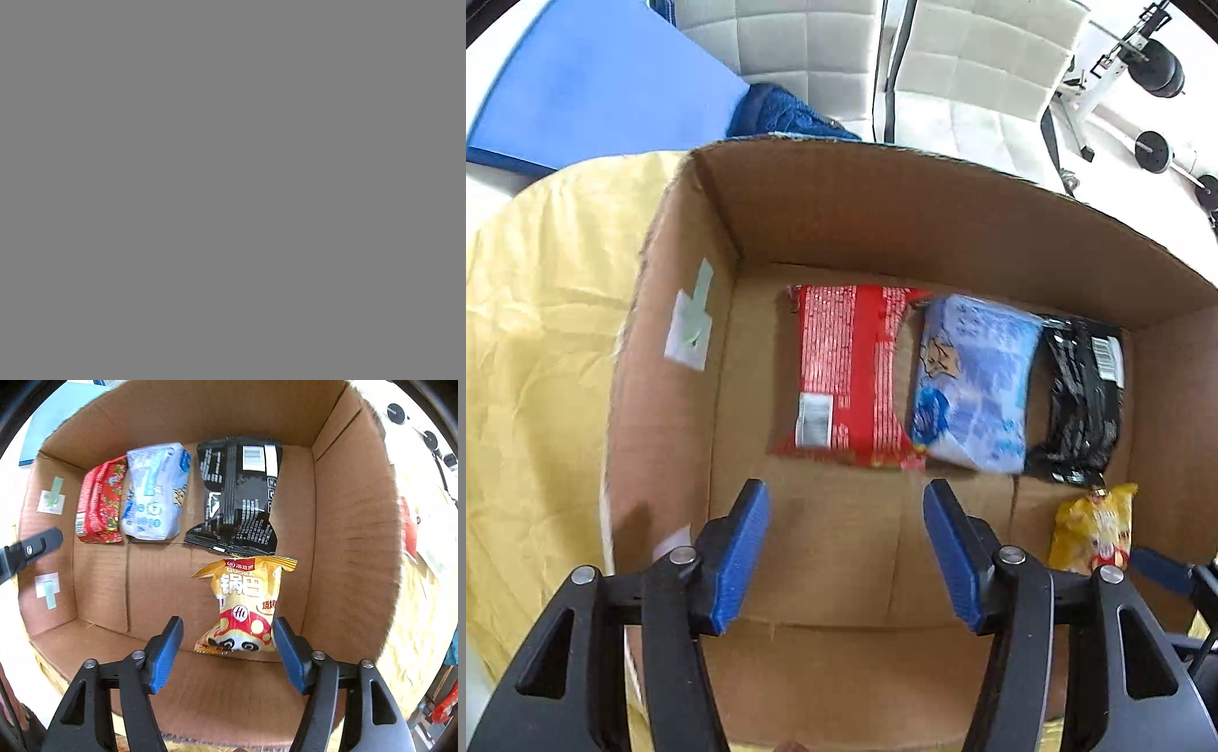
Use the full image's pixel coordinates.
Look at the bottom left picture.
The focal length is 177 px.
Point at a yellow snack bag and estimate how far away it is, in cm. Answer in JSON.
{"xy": [246, 606], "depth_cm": 11.7}
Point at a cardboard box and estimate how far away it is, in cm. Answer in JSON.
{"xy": [352, 523], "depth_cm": 8.7}
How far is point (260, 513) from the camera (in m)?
0.125
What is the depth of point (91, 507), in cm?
13.3
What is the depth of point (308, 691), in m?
0.057
